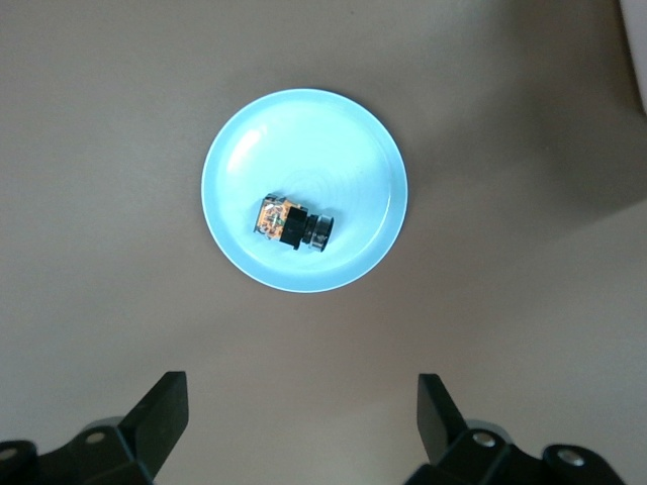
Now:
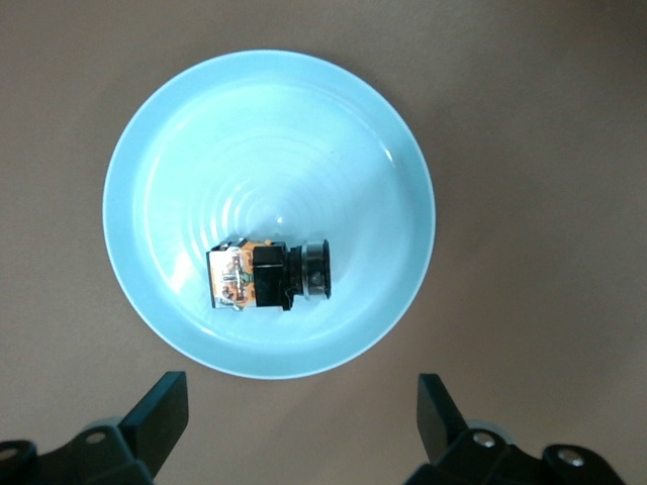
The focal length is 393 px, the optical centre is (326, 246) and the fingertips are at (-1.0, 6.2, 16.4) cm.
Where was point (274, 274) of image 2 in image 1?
[297, 226]
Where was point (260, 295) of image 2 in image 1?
[284, 235]
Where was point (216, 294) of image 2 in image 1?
[258, 225]
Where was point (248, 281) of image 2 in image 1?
[280, 224]
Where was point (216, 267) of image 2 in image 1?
[264, 209]
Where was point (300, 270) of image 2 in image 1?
[313, 230]
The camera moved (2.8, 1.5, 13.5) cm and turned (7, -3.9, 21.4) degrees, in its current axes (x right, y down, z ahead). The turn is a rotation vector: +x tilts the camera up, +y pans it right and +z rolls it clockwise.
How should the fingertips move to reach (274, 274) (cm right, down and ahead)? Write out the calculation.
Same point in image 1: (297, 226)
Lens distortion: small
With the camera's turn undone = (297, 226) rotated by (-7, 3.9, -21.4) degrees = (327, 280)
Shift in x = 327 - 274 = 53 px
Pixels from centre = 327 - 326 = 1 px
Depth = (focal length * move right - pixels from centre * move ahead) / shift = (393 * 2.8 - 1 * 13.5) / 53 = (1100.4 - 13.5) / 53 = 1086.9 / 53 = 20.5 cm
Right of the camera = (x - centre x) * depth / focal length = (274 - 326) * 20.5 / 393 = -2.7 cm
Down from the camera = (y - centre y) * depth / focal length = (274 - 246) * 20.5 / 393 = 1.5 cm
Offset = (right, down, depth) - fingertips = (-2.7, 1.5, 20.5) - (-1.0, 6.2, 16.4) = (-1.7, -4.7, 4.1) cm
Would closing now pinch that exact spot? no
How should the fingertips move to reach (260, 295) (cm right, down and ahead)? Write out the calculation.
Same point in image 1: (284, 235)
Lens distortion: small
With the camera's turn undone = (284, 235) rotated by (-7, 3.9, -21.4) degrees = (318, 293)
Shift in x = 318 - 260 = 58 px
Pixels from centre = 318 - 326 = -8 px
Depth = (focal length * move right - pixels from centre * move ahead) / shift = (393 * 2.8 - (-8) * 13.5) / 58 = (1100.4 - (-108)) / 58 = 1208.4 / 58 = 20.8 cm
Right of the camera = (x - centre x) * depth / focal length = (260 - 326) * 20.8 / 393 = -3.5 cm
Down from the camera = (y - centre y) * depth / focal length = (295 - 246) * 20.8 / 393 = 2.6 cm
Offset = (right, down, depth) - fingertips = (-3.5, 2.6, 20.8) - (-1.0, 6.2, 16.4) = (-2.5, -3.6, 4.4) cm
Would closing now pinch that exact spot? no
